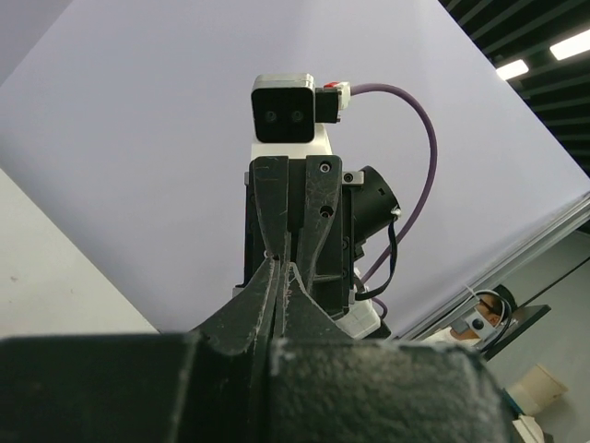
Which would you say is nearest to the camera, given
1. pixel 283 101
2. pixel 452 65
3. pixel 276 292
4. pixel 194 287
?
pixel 276 292

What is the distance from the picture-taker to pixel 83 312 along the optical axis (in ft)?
2.296

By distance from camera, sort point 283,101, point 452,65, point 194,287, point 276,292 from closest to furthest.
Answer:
point 276,292
point 283,101
point 452,65
point 194,287

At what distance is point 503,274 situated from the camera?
0.763 meters

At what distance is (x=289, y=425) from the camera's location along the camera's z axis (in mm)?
29

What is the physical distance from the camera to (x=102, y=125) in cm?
80.8

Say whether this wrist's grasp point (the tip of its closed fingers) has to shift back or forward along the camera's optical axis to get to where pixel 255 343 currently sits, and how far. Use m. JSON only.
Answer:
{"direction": "back", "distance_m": 0.079}

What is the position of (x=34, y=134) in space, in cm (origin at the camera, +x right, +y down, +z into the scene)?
(-59.6, -21.0, 82.5)

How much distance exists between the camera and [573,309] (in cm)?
311.3

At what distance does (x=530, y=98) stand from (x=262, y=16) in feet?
9.778

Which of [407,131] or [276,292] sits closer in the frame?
[276,292]

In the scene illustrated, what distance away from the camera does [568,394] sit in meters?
2.532

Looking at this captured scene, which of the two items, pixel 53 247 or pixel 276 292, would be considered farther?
pixel 53 247

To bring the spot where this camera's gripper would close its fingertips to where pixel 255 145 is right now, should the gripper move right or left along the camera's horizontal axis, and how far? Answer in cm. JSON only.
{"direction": "left", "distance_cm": 2.1}

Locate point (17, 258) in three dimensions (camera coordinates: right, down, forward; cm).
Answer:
(-51.0, 6.1, 66.1)

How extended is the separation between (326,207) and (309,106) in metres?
0.074

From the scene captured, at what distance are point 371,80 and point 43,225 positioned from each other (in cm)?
75.9

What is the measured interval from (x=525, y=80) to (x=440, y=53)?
2689 millimetres

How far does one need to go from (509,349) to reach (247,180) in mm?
3676

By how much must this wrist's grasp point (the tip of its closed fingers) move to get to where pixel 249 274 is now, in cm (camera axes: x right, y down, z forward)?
(-2.4, 1.5, 8.8)

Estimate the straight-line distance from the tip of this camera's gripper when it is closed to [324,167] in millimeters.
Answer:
98

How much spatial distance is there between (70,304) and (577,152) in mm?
3675

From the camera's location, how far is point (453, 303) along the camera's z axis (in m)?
0.784

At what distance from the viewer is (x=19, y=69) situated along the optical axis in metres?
0.801

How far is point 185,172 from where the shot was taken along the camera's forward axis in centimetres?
81.2

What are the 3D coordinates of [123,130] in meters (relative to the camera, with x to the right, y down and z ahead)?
(-0.379, -0.213, 0.807)
